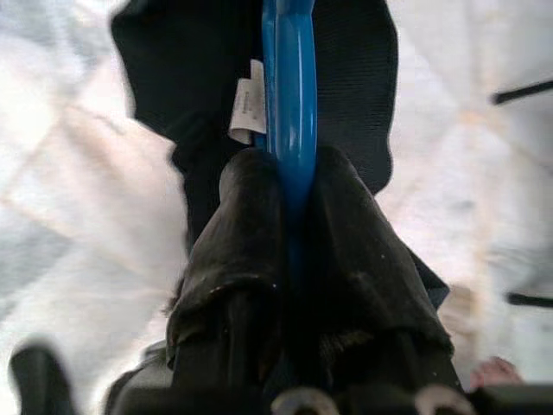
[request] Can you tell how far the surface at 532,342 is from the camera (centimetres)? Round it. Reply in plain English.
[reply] The estimated depth of the surface at 532,342 from the camera is 77 centimetres.
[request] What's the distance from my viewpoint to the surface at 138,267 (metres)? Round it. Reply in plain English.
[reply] The z-distance from the camera to the surface at 138,267 is 0.60 metres.
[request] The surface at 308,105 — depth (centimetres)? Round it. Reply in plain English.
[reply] From the viewpoint of this photo, the surface at 308,105 is 8 centimetres away.
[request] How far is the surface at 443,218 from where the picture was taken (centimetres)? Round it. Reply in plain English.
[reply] The depth of the surface at 443,218 is 73 centimetres.
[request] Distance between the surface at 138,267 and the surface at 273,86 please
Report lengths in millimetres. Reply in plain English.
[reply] The 3D distance between the surface at 138,267 and the surface at 273,86 comes to 584 millimetres.
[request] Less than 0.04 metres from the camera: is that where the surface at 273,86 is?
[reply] nope
